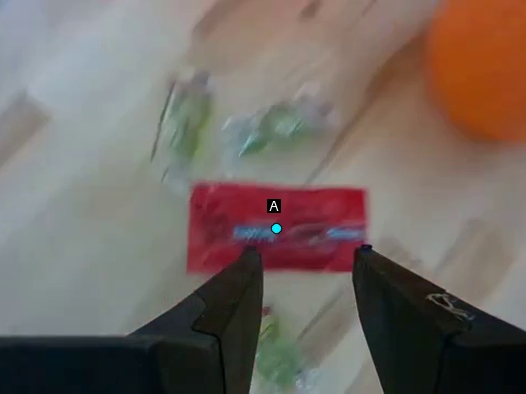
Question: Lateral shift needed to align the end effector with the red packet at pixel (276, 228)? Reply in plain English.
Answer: I'd say 0.4 in to the left.

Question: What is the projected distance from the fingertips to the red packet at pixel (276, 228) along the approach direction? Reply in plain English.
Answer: Estimated 4.1 in.

